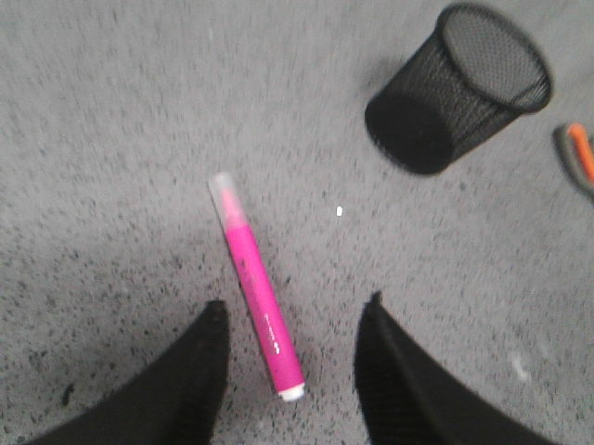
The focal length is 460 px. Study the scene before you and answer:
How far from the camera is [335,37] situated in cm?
38.1

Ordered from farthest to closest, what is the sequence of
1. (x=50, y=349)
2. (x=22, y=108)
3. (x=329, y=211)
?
1. (x=329, y=211)
2. (x=22, y=108)
3. (x=50, y=349)

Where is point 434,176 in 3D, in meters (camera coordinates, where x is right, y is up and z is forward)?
(0.107, 0.022, 0.359)

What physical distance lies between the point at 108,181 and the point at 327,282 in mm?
141

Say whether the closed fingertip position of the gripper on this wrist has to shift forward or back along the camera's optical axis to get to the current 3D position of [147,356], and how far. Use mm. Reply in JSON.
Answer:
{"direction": "forward", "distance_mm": 113}

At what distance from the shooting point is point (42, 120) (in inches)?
10.08

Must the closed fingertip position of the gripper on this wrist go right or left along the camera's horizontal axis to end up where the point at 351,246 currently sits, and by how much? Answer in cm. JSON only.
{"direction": "right", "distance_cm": 3.6}

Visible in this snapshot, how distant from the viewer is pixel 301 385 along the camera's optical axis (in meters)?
0.243

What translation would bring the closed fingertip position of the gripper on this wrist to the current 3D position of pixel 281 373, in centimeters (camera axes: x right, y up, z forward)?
(-0.8, -5.5, 12.2)

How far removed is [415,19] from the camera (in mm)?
437

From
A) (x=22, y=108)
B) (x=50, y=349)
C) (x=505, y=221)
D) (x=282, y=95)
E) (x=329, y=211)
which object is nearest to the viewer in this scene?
(x=50, y=349)

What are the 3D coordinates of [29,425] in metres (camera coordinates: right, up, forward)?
(-0.116, -0.096, 0.200)

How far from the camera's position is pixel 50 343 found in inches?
8.48

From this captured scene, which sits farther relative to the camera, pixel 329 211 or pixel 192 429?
pixel 329 211

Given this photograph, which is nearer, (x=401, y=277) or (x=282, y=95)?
(x=401, y=277)

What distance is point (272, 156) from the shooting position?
1.005 feet

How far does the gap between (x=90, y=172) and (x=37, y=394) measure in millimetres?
113

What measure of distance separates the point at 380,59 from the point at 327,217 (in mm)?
166

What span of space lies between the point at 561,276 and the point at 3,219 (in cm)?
38.6

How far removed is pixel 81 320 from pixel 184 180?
9.5 cm

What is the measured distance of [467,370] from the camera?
29.7cm

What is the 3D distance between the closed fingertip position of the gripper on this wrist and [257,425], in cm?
14.7

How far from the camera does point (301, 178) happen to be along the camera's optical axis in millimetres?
308

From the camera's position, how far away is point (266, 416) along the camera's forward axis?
24.0 centimetres

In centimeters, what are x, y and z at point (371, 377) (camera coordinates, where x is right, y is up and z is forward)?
(1.6, -3.8, 10.1)

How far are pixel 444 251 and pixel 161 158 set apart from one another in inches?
8.07

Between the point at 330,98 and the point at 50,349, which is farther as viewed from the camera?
the point at 330,98
